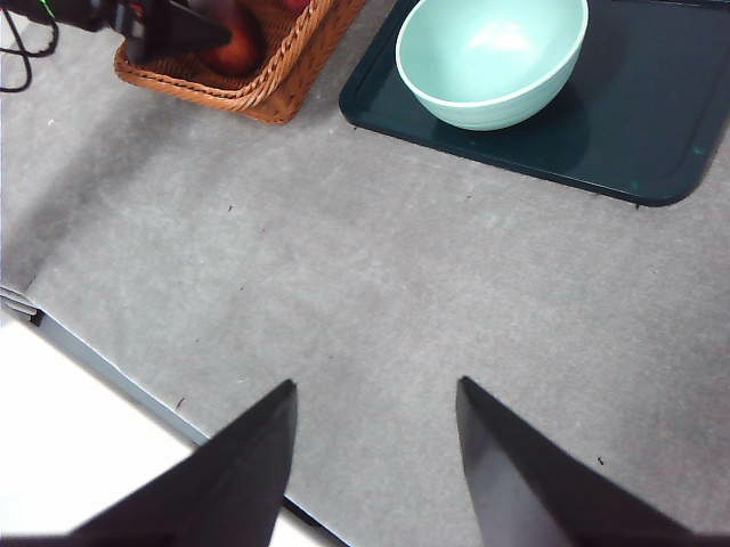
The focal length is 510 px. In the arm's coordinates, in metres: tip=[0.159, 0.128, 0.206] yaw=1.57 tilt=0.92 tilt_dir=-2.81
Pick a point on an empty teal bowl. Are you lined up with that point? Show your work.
Empty teal bowl: pixel (491, 58)
Where the gripper would land if lowered straight down: (507, 478)
Error right in the image ≈ 0.022 m (measured in the arm's xy plane; from this camera angle, the point appears left of the landing spot)
Error up in the image ≈ 0.288 m
Image right, in the arm's axes = (cos(yaw), sin(yaw)) = (cos(1.57), sin(1.57)) = (0.001, 1.000)
Image up, in the arm's axes = (-sin(yaw), cos(yaw)) = (-1.000, 0.001)
Move = error right · image right + error up · image up = 0.022 · (0.001, 1.000) + 0.288 · (-1.000, 0.001) = (-0.288, 0.022) m
New position = tip + move = (0.159, 0.128) + (-0.288, 0.022) = (-0.129, 0.150) m
Distance to move = √((-0.288)² + 0.022²) = 0.289 m
Lined up (within 0.02 m)? 0.289 ≥ 0.02, so no
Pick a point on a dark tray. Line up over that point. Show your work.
Dark tray: pixel (650, 127)
Where the gripper would land if lowered straight down: (507, 478)
Error right in the image ≈ 0.111 m
Error up in the image ≈ 0.201 m
Image right, in the arm's axes = (cos(yaw), sin(yaw)) = (cos(1.57), sin(1.57)) = (0.001, 1.000)
Image up, in the arm's axes = (-sin(yaw), cos(yaw)) = (-1.000, 0.001)
Move = error right · image right + error up · image up = 0.111 · (0.001, 1.000) + 0.201 · (-1.000, 0.001) = (-0.201, 0.111) m
New position = tip + move = (0.159, 0.128) + (-0.201, 0.111) = (-0.042, 0.239) m
Distance to move = √((-0.201)² + 0.111²) = 0.230 m
Lined up to begin with (within 0.02 m)? 0.230 ≥ 0.02, so no
